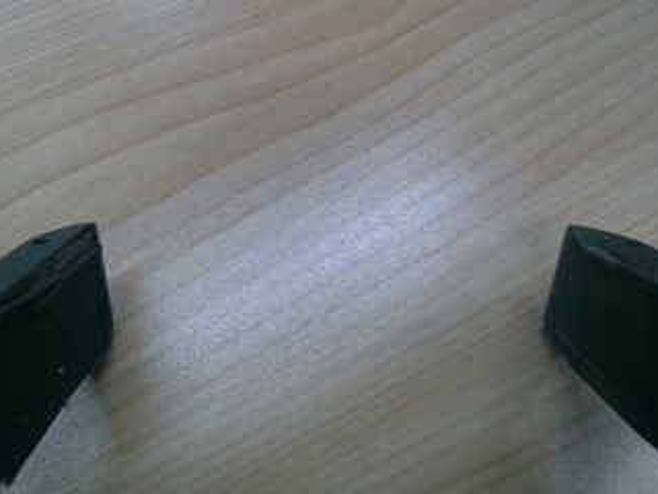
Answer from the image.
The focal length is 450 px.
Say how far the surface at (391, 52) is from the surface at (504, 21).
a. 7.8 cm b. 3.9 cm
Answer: b
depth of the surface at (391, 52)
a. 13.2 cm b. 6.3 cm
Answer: a
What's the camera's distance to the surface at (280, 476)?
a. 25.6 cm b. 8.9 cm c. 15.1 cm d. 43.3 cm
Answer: b
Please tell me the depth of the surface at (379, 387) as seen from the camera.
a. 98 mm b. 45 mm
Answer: a
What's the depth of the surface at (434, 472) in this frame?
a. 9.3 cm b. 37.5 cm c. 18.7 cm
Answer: a
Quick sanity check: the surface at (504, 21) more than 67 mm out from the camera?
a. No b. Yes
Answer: b
